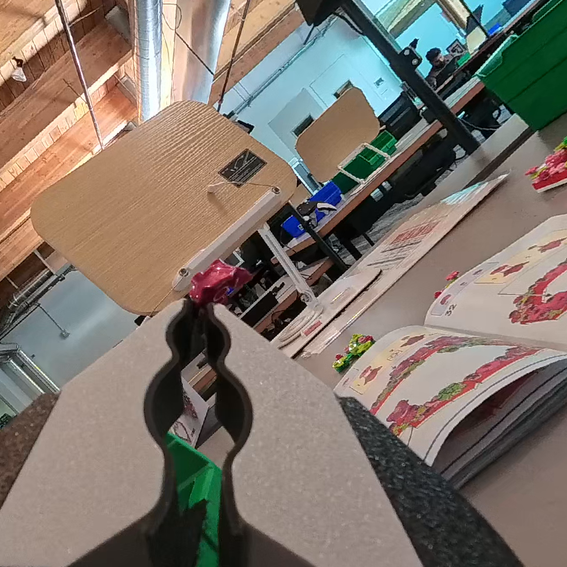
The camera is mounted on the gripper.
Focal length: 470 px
Query: Which one is less deep in the scene, the spot at pixel <194, 20> or the spot at pixel <387, 203>?
Result: The spot at pixel <387, 203>.
Query: Where along the depth axis is the spot at pixel <136, 165>, counting from the camera?
Result: 0.66 metres.
Query: Can you tell how far the spot at pixel <524, 434> is from the camera?
Result: 0.21 metres.
Query: depth from camera for the spot at pixel <176, 457>
Result: 0.28 metres.
Query: Depth order question: does the spot at pixel <150, 36> come after the spot at pixel <334, 216> going away from the camera?
Result: Yes.
